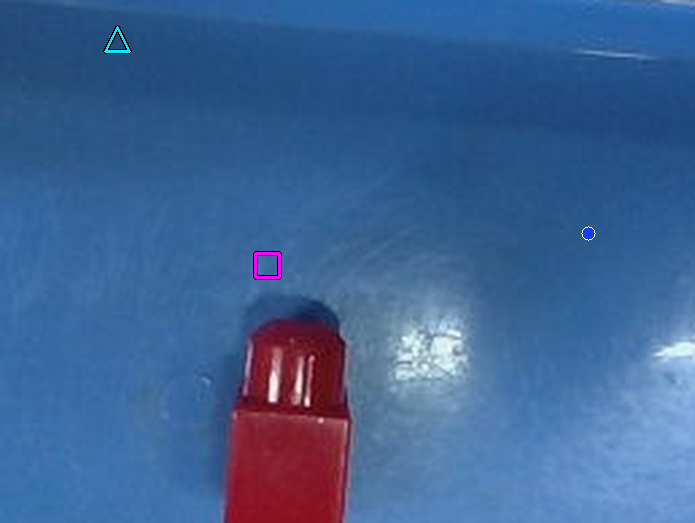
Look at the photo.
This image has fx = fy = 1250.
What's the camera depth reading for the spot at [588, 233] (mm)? 346
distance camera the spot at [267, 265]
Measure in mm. 345
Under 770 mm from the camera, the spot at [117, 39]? Yes
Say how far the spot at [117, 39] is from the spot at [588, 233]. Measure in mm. 140
